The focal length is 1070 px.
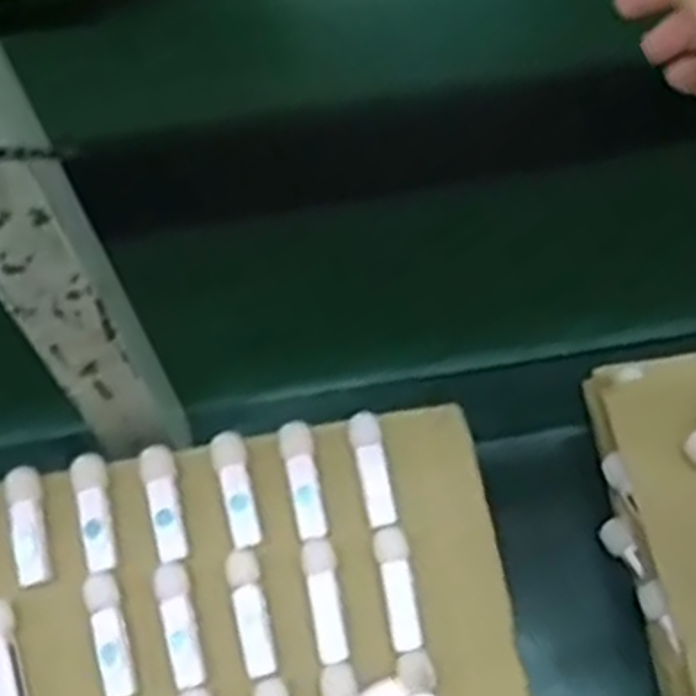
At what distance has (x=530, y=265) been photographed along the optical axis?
764 millimetres

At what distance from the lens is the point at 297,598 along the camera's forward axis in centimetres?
55.8

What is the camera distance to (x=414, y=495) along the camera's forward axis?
0.585 metres

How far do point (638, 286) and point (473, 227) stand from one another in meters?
0.137

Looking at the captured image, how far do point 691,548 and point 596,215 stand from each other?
25.3 centimetres

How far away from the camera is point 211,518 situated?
57.6 cm

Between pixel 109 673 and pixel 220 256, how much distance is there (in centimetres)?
38.7

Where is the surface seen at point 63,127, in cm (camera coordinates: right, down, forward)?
(-23.7, -18.3, 89.3)

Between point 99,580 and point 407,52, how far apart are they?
490 millimetres

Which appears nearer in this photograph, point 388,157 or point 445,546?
point 445,546

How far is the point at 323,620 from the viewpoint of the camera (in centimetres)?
55.3

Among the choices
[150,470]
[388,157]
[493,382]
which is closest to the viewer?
[150,470]

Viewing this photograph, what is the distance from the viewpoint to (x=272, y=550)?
0.569 metres

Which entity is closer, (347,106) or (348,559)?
(348,559)

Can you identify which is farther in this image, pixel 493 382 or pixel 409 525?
pixel 493 382

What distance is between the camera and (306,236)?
2.768ft

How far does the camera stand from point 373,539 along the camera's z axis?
56.8cm

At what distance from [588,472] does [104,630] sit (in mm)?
316

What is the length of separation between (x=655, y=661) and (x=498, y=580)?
0.125 meters

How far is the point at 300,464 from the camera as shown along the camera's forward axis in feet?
1.904

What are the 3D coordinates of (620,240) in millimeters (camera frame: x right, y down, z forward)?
(186, -74, 724)

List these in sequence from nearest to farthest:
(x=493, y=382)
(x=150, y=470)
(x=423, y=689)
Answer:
(x=423, y=689) < (x=150, y=470) < (x=493, y=382)

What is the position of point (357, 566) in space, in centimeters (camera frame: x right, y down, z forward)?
(0.5, 11.6, 56.4)
